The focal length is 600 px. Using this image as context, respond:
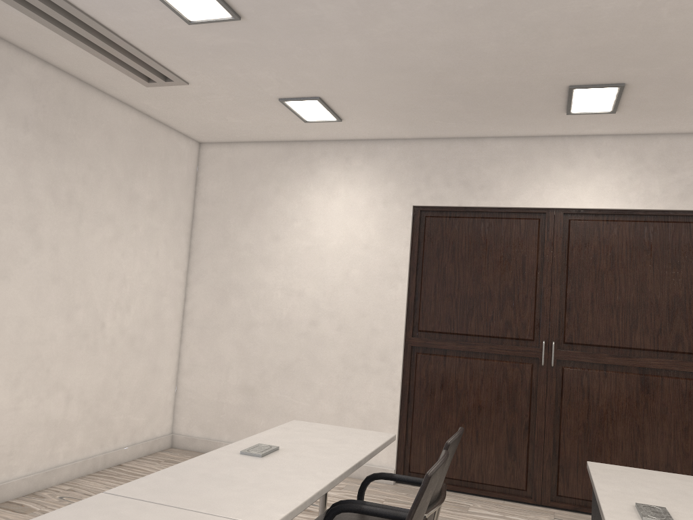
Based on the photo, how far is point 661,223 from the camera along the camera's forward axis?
15.1ft

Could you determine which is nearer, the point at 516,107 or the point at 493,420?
the point at 516,107

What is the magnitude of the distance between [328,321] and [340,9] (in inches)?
113

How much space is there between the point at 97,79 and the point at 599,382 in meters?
4.39

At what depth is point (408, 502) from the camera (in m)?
4.51

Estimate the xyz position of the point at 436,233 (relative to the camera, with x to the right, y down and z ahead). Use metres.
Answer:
(0.77, -0.22, 5.13)

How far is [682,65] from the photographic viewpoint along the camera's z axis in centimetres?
341

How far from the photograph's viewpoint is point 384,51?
352 cm

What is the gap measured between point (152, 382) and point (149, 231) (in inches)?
53.1

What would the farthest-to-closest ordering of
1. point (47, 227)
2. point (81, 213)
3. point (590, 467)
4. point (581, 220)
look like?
point (581, 220) > point (81, 213) > point (47, 227) > point (590, 467)

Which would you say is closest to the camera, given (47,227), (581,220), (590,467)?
(590,467)

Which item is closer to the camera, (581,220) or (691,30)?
(691,30)

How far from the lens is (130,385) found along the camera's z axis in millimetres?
5074

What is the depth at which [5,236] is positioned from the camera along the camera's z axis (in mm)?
3841

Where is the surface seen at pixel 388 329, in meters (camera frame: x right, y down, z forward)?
(0.36, 0.59, 5.12)

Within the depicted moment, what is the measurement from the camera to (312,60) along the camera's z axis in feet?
12.2

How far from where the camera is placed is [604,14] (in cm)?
293

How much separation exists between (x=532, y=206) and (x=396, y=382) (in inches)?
72.3

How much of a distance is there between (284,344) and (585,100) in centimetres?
315

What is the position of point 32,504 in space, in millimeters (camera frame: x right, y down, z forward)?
(-2029, 1581, 3881)

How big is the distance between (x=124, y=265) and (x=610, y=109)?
389 cm

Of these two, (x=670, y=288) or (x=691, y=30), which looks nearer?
(x=691, y=30)

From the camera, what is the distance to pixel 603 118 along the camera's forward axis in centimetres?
436
